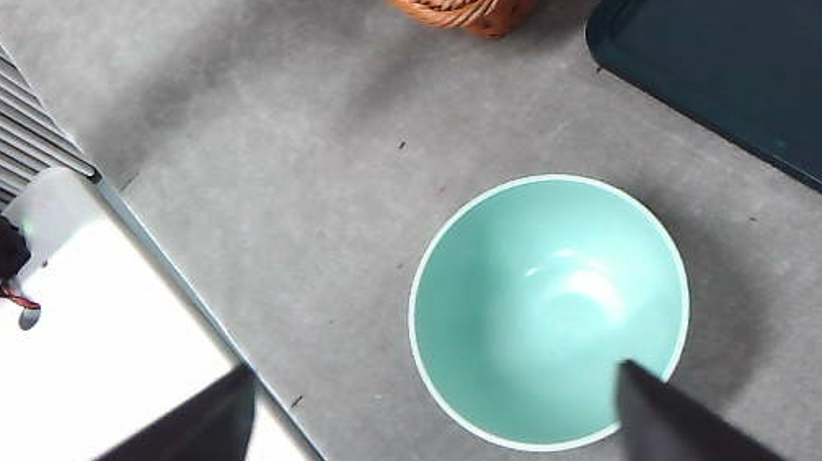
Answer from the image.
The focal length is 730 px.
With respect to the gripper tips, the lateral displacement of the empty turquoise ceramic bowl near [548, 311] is 5.6 centimetres right.
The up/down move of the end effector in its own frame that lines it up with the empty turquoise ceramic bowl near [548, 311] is 10.4 centimetres down.
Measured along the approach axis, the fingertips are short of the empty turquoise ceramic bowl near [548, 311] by 21.2 centimetres.
